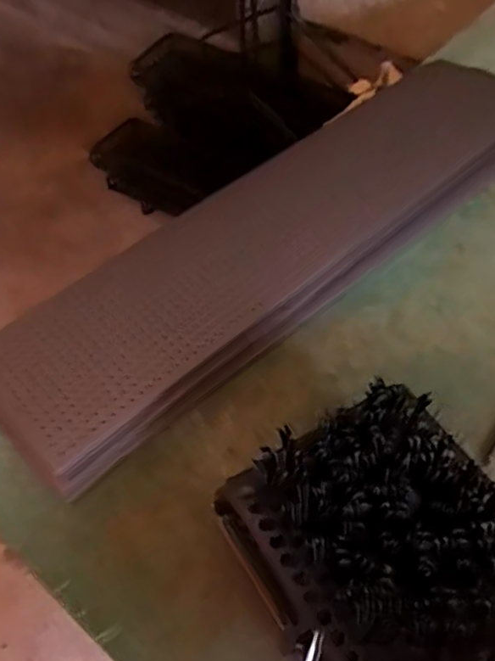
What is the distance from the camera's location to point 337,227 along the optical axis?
60.4 centimetres

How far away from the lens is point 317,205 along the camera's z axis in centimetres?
61.9

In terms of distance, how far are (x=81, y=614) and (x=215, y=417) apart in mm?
169

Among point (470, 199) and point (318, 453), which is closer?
point (318, 453)

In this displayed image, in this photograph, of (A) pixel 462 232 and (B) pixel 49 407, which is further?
(A) pixel 462 232

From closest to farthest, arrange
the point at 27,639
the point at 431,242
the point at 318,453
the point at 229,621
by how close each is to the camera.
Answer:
1. the point at 318,453
2. the point at 229,621
3. the point at 431,242
4. the point at 27,639

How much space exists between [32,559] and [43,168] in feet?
4.681

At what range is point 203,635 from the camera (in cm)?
40.8

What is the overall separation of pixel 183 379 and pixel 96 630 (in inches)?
7.17

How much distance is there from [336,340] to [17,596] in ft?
2.352

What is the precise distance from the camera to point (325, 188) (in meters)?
0.625

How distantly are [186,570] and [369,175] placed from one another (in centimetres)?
40.5

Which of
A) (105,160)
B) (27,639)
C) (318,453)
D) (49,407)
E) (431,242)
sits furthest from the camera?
(105,160)

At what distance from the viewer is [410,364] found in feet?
1.768

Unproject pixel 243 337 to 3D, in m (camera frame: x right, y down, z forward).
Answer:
(-0.003, 0.006, 0.523)

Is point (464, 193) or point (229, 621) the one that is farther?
point (464, 193)

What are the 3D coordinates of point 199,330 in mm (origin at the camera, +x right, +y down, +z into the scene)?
(-39, 0, 521)

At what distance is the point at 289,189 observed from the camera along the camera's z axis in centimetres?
62.3

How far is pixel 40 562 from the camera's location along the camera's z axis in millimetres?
438

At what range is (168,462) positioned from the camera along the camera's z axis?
483 mm

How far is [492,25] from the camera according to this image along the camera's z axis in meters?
0.881

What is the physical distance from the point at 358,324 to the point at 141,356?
0.637 feet

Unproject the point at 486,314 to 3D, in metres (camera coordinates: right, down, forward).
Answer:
(0.214, -0.014, 0.571)
